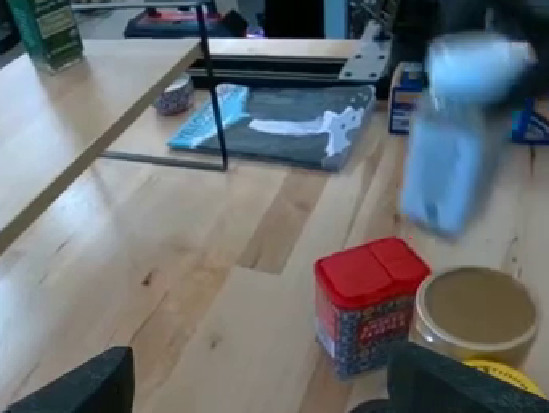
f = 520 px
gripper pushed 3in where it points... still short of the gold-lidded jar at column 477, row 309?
yes
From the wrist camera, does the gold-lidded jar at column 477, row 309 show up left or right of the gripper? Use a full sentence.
The gold-lidded jar at column 477, row 309 lies to the gripper's right.
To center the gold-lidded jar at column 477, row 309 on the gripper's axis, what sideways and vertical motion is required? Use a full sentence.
You'd move 5.0in right and 2.0in down.
